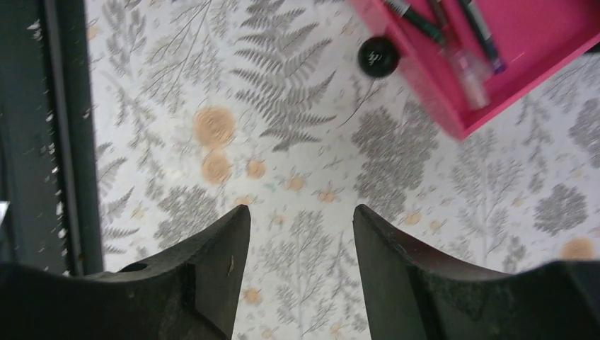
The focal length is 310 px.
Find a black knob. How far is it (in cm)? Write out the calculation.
Position in the image: (378, 52)
Edge pixels: (366, 40), (389, 74)
Apparent span = √((389 - 366)² + (74 - 40)²) = 41 px
True span ≈ 3.0 cm
Depth = focal length · true span / apparent span = 310 · 3.0 / 41 = 22.7 cm
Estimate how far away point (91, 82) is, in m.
0.284
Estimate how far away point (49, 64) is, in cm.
27.9
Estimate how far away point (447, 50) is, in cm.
23.0
